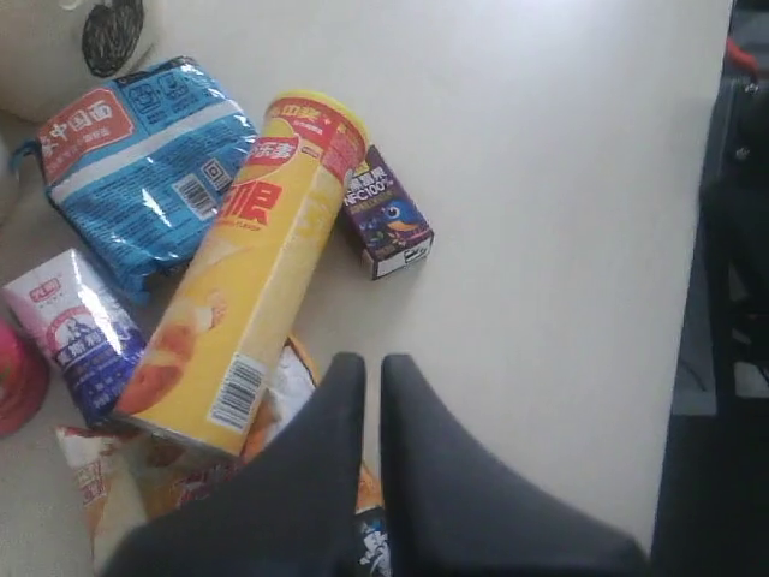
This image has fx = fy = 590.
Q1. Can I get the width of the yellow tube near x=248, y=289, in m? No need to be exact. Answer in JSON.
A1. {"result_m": 0.06}

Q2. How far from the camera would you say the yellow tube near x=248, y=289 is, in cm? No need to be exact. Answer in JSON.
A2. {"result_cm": 31}

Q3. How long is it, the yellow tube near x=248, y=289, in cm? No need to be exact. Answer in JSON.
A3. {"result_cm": 21}

